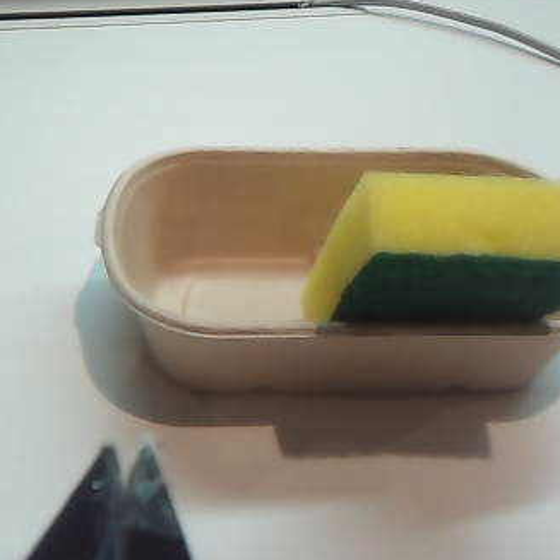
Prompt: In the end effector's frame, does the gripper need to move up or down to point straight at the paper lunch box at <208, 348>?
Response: Shift down.

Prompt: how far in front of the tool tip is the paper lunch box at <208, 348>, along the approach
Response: Something like 12.3cm.

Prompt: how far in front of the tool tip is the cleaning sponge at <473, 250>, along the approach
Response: Something like 10.7cm.

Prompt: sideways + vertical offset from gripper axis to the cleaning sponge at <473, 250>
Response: The gripper should go 8.0cm right and 4.0cm down.

